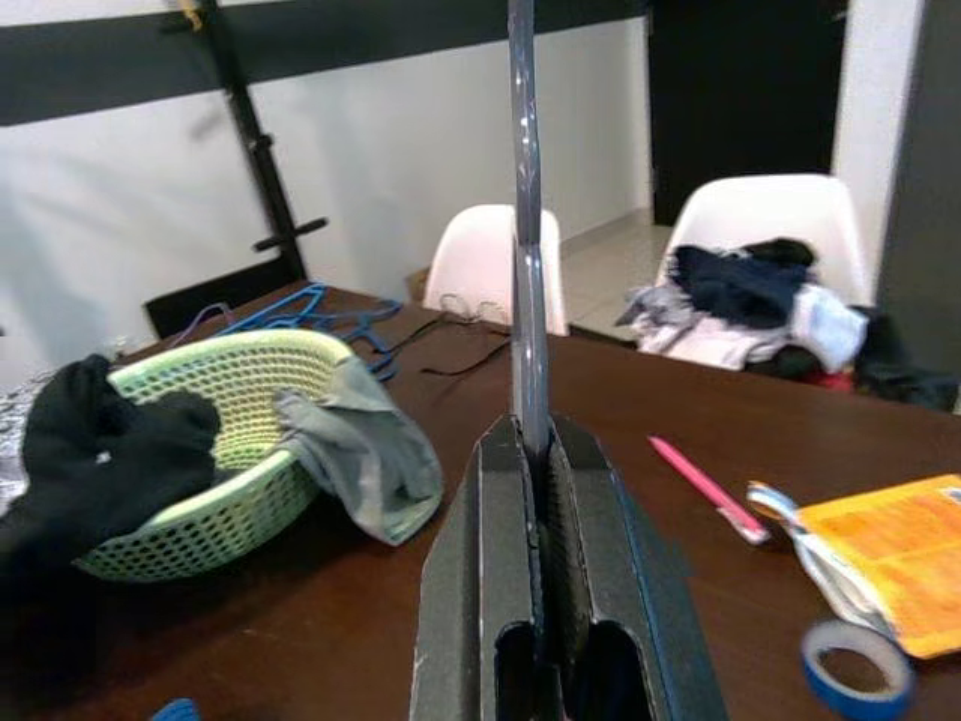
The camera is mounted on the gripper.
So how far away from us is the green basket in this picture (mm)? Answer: About 434 mm.
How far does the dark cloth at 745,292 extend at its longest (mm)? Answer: About 202 mm.
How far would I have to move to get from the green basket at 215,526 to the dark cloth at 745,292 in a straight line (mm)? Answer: About 764 mm.
